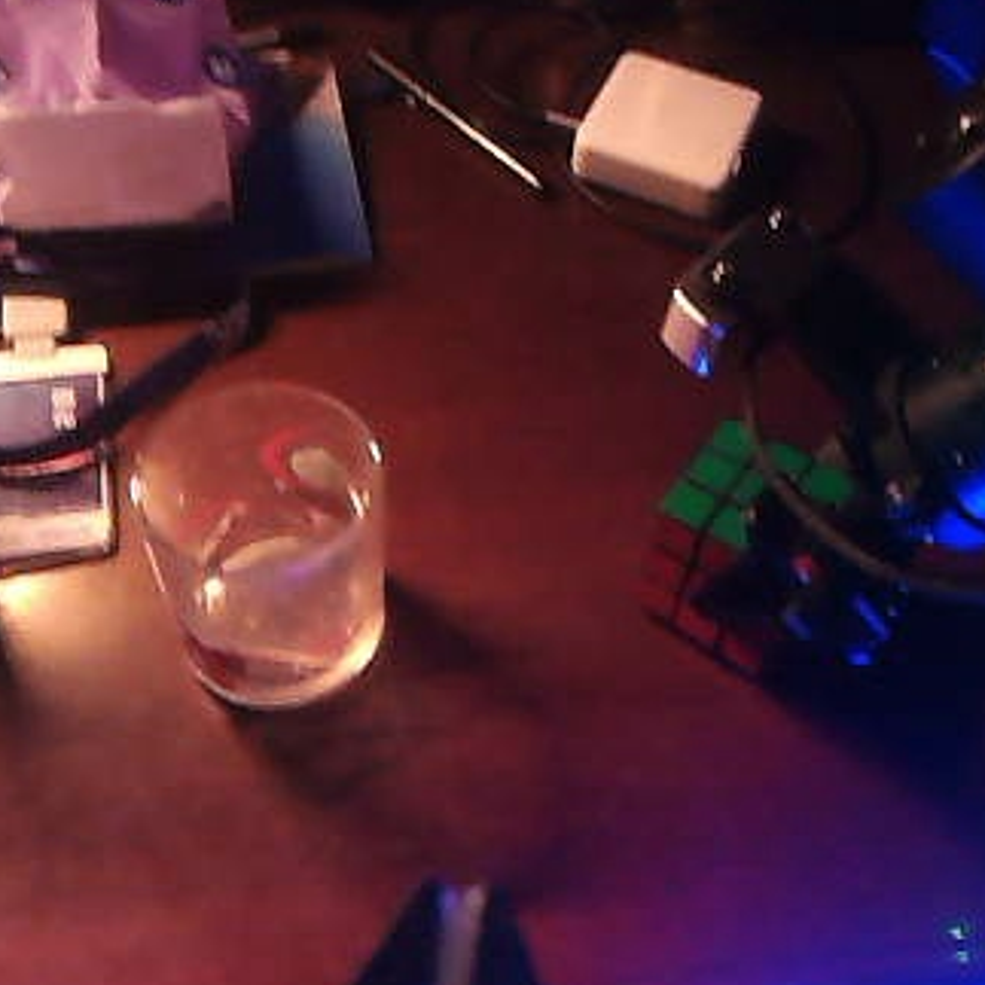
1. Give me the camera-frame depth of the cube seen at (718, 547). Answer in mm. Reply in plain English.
In camera coordinates, the cube seen at (718, 547) has a depth of 481 mm.
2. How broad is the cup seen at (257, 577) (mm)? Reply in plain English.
The true width of the cup seen at (257, 577) is 78 mm.
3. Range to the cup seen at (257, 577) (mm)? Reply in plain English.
The z-distance from the camera to the cup seen at (257, 577) is 444 mm.
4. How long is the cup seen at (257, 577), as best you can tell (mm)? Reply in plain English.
Judging from the image, the cup seen at (257, 577) is about 116 mm long.
